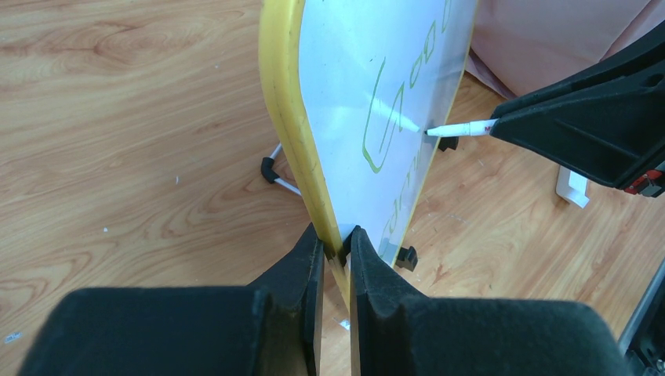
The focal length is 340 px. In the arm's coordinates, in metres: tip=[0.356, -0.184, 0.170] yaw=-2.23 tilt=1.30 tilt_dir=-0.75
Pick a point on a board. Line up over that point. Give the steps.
Board: at (361, 59)
Going straight down, the gripper lands at: (336, 233)
Error right in the picture ≈ -0.016 m, after correcting for the viewing angle (in raw pixels, the point is right of the landing spot)
Error up in the picture ≈ 0.032 m
Picture right, in the arm's axes = (cos(yaw), sin(yaw)) = (cos(-2.23), sin(-2.23)) = (-0.612, -0.790)
Picture up, in the arm's axes = (-sin(yaw), cos(yaw)) = (0.790, -0.612)
Move = error right × picture right + error up × picture up = -0.016 × (-0.612, -0.790) + 0.032 × (0.790, -0.612) = (0.035, -0.007) m
Goal = tip + move = (0.356, -0.184) + (0.035, -0.007) = (0.391, -0.191) m
Distance to move = √(0.035² + (-0.007)²) = 0.036 m
Lined up to begin with (within 0.02 m)? 0.036 ≥ 0.02, so no
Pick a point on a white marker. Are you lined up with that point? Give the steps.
White marker: at (474, 128)
Going straight down, the gripper lands at: (336, 233)
Error right in the picture ≈ 0.102 m
Error up in the picture ≈ 0.089 m
Picture right, in the arm's axes = (cos(yaw), sin(yaw)) = (cos(-2.23), sin(-2.23)) = (-0.612, -0.790)
Picture up, in the arm's axes = (-sin(yaw), cos(yaw)) = (0.790, -0.612)
Move = error right × picture right + error up × picture up = 0.102 × (-0.612, -0.790) + 0.089 × (0.790, -0.612) = (0.008, -0.135) m
Goal = tip + move = (0.356, -0.184) + (0.008, -0.135) = (0.364, -0.319) m
Distance to move = √(0.008² + (-0.135)²) = 0.135 m
Lined up (within 0.02 m)? 0.135 ≥ 0.02, so no
